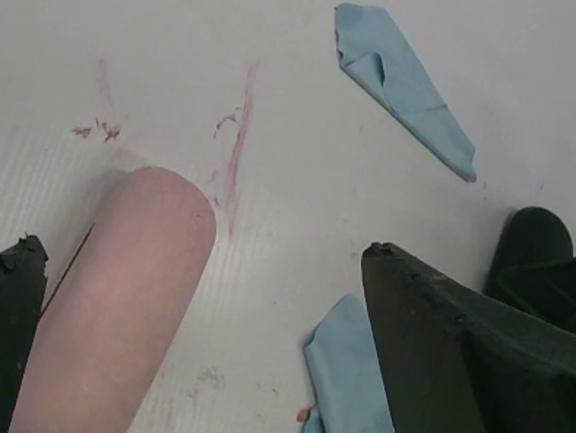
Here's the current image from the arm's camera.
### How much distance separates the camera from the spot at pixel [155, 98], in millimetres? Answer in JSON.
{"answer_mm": 313}

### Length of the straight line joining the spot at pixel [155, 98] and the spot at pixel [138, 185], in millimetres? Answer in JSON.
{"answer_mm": 66}

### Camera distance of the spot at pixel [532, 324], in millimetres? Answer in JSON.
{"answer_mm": 97}

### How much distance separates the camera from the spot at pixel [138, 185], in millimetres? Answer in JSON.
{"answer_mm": 271}

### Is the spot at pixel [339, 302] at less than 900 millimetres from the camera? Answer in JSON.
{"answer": true}

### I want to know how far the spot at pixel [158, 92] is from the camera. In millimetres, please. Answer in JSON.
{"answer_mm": 314}

